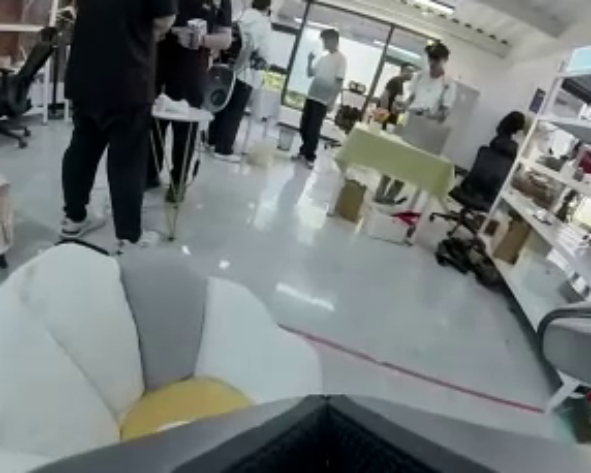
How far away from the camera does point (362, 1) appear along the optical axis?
179.46 inches

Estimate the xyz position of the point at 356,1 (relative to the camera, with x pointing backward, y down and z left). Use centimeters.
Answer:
(-457.7, -405.1, -97.2)

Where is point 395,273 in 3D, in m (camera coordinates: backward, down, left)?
(-1.982, 0.245, -0.660)

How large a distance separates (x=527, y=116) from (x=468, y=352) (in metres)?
5.130

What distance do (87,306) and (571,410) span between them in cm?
200.8

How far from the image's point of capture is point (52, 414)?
0.403 metres

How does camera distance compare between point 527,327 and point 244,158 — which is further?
point 244,158

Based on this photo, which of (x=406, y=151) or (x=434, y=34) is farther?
(x=434, y=34)

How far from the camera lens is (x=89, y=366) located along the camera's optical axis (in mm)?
523

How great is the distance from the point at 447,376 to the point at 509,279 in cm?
119.7

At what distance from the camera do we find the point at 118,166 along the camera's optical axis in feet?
3.947

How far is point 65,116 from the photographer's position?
10.097ft

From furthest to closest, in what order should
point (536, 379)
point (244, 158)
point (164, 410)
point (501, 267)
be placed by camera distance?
1. point (244, 158)
2. point (501, 267)
3. point (536, 379)
4. point (164, 410)

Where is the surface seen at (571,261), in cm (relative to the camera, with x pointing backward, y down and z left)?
(-140.3, 13.2, -157.2)

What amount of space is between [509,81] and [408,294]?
4.921 m

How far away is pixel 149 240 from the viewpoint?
1.544 metres

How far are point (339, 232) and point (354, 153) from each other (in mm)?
597

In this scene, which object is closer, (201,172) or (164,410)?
(164,410)

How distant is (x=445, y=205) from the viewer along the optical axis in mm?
3688

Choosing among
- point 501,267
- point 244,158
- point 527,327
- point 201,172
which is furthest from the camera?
point 244,158

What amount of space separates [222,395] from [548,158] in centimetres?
274.3

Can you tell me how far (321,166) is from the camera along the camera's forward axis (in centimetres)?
394.9

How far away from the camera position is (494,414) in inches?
43.09
